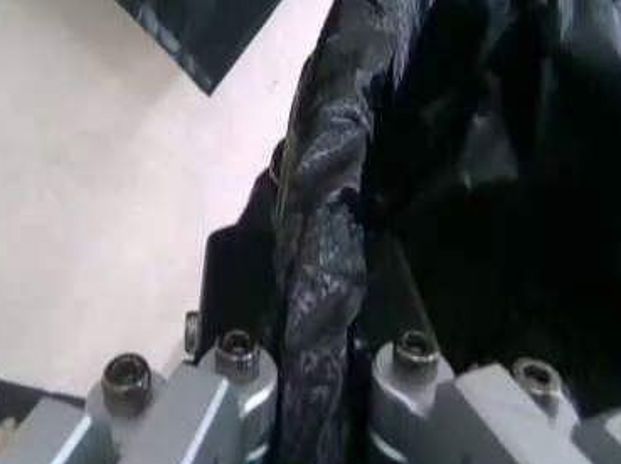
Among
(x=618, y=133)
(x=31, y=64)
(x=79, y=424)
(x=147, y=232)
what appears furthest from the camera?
(x=147, y=232)

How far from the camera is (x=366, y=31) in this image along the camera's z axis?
0.12 metres

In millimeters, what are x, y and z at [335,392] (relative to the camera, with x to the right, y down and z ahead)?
(4, 20, 93)

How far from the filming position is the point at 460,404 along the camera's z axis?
0.08 meters

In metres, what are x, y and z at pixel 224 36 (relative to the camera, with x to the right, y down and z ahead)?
(-0.061, -0.103, 0.373)

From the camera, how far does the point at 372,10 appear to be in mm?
122

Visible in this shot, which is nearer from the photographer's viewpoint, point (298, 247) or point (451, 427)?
point (451, 427)

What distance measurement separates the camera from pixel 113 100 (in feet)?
1.34

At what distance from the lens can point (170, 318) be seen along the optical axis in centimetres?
65.8

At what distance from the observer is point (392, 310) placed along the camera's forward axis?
10.2 cm

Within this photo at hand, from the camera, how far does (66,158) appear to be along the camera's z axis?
42.3cm

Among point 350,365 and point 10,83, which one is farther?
point 10,83

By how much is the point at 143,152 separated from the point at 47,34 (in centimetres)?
12.8

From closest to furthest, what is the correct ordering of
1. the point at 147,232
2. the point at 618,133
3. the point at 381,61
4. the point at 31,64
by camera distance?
the point at 381,61, the point at 618,133, the point at 31,64, the point at 147,232

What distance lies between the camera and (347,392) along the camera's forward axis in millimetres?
95

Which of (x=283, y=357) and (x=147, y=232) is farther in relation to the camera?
(x=147, y=232)

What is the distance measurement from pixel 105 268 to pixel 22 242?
9.4 cm

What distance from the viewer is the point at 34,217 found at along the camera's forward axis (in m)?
0.45

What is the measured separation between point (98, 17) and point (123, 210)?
0.17m

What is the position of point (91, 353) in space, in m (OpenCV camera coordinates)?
(-0.265, 0.111, 0.625)

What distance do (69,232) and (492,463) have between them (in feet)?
1.56

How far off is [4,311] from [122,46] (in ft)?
0.87

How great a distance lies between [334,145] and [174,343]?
0.63 m
